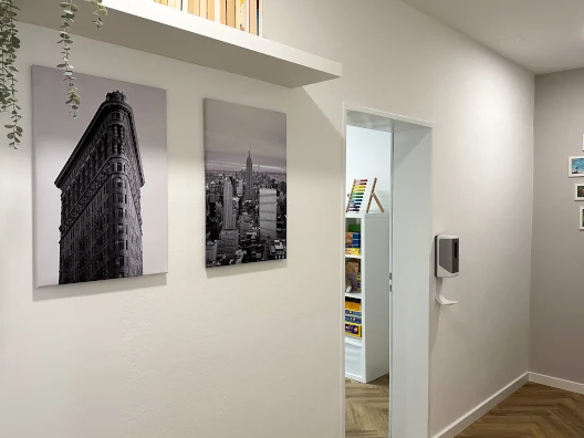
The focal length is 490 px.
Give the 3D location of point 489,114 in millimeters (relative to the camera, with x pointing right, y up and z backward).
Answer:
(1478, 782, -3702)

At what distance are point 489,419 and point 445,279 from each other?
49.5 inches

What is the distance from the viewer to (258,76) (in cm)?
202

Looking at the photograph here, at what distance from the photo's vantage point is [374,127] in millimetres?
3103

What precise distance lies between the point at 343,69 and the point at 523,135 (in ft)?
8.06

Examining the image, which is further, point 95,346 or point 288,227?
point 288,227

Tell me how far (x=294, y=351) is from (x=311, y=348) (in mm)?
116

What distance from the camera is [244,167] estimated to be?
6.56 ft

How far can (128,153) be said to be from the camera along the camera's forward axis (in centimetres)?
163

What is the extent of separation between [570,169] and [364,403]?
2.64 metres

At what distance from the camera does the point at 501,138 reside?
12.7ft

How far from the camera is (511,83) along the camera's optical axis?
402 centimetres

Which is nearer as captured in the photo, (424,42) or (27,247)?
(27,247)

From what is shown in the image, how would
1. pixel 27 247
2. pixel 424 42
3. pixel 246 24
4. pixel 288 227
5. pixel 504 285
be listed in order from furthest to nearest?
pixel 504 285 → pixel 424 42 → pixel 288 227 → pixel 246 24 → pixel 27 247

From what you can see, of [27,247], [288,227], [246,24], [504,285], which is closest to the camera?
[27,247]

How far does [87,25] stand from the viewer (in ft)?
4.73

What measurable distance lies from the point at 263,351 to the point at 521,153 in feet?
10.4

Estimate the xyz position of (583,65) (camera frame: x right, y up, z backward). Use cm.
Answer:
(243, 128, -413)

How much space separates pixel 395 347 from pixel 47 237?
95.9 inches

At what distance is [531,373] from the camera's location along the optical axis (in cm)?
450

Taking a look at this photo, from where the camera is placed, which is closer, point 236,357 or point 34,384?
point 34,384

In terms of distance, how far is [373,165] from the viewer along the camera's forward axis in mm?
4688

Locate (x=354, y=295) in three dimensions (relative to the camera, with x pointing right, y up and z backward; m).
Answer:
(0.55, -0.68, -4.36)
